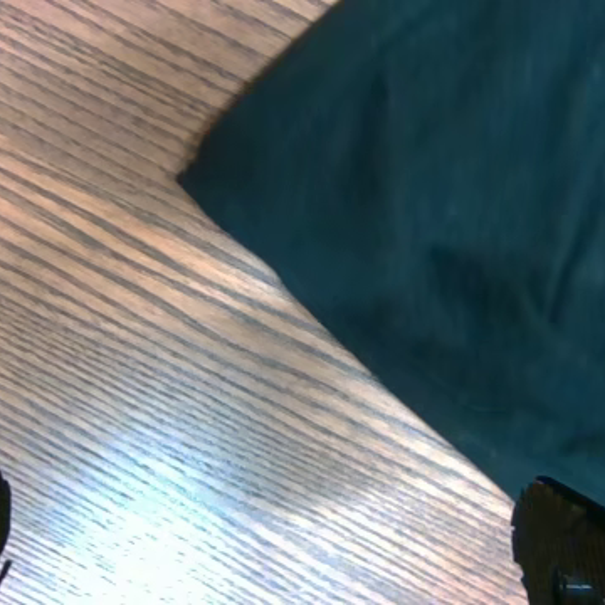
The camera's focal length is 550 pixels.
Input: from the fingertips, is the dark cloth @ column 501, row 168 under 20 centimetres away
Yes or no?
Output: yes
